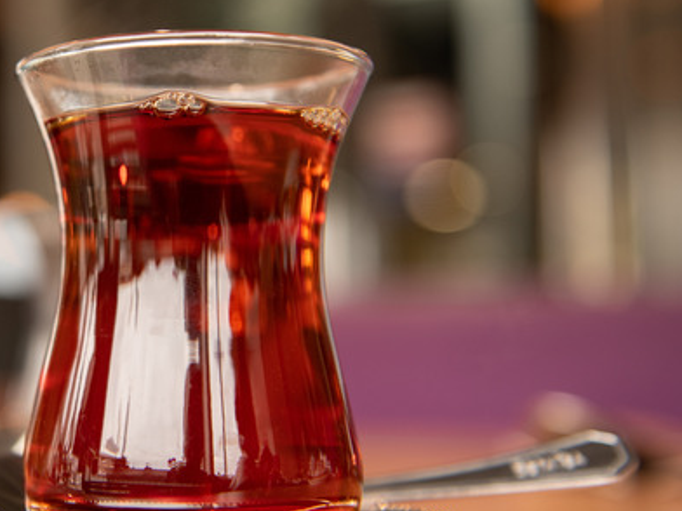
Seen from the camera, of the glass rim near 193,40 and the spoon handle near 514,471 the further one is the spoon handle.
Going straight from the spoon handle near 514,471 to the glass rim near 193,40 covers 4 inches.
